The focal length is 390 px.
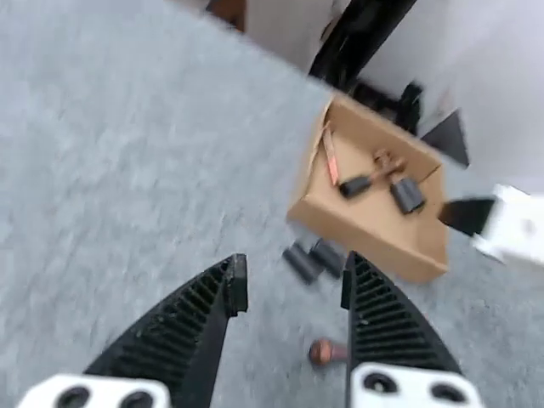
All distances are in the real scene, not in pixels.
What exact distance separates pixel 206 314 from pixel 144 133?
0.258 meters

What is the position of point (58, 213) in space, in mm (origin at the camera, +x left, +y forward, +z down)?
(142, 271, 11)

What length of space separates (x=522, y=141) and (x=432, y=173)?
90.3 cm

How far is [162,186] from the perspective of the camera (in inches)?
12.18

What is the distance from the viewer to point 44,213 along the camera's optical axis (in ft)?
0.878

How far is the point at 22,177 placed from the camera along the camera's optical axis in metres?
0.275

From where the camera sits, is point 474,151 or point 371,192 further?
point 474,151

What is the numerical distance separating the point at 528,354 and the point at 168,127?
38.7 centimetres

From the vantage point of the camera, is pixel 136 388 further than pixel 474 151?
No

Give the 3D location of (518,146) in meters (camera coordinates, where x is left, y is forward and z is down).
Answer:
(-0.743, 1.119, -0.150)

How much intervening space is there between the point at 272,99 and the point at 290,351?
25.0 centimetres

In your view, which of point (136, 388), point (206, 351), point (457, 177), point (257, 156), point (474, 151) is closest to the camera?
point (136, 388)

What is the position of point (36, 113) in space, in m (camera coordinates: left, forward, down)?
(0.177, 0.305, -0.067)

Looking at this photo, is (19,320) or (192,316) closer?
(192,316)

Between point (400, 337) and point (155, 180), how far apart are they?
0.834ft

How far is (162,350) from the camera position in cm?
8.8

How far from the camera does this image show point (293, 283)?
30.6cm

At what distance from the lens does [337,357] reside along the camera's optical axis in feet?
0.924

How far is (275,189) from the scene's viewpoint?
34.7cm

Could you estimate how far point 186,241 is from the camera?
292mm

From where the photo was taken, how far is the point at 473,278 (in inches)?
14.79

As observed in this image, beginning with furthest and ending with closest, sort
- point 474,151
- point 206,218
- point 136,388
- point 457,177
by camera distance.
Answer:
point 474,151
point 457,177
point 206,218
point 136,388

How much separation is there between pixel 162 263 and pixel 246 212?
0.083 metres
